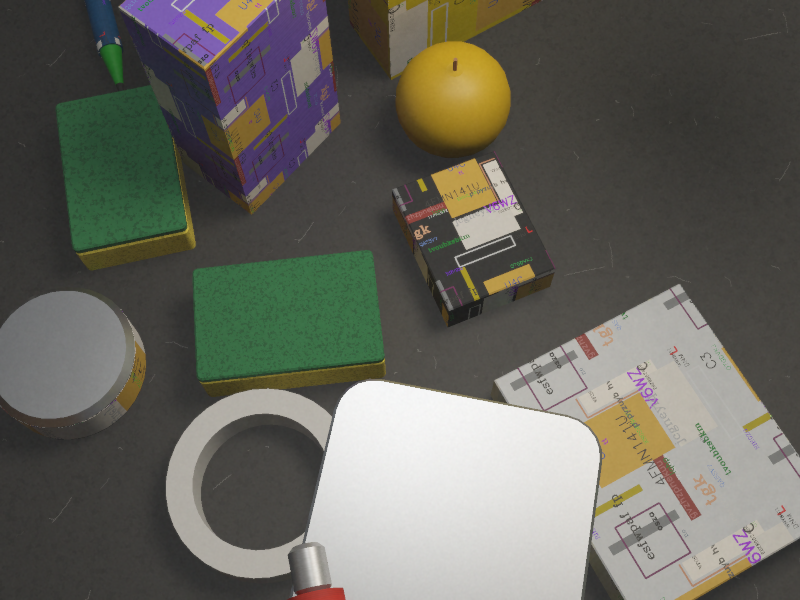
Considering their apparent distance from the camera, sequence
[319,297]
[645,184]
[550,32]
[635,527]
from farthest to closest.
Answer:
[550,32]
[645,184]
[319,297]
[635,527]

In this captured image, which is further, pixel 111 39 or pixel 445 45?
pixel 111 39

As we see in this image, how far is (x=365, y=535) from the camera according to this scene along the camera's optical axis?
30.2 cm

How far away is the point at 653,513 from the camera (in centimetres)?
54.9

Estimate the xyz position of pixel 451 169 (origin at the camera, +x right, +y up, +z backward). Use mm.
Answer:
(32, 80, -630)

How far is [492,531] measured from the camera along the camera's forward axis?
30.2cm

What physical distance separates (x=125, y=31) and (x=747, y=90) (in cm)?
42.5

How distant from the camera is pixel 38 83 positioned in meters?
0.692

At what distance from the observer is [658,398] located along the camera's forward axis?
0.573m

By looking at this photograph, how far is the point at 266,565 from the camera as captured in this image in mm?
547

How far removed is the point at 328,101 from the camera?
64.2 cm

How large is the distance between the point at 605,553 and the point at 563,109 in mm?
295

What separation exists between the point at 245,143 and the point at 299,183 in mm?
79

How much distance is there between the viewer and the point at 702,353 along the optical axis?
0.582m

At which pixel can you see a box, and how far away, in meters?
(239, 85), 0.542 meters

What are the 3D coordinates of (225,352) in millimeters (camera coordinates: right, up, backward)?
(-99, -30, -581)

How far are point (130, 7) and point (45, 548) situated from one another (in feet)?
0.985
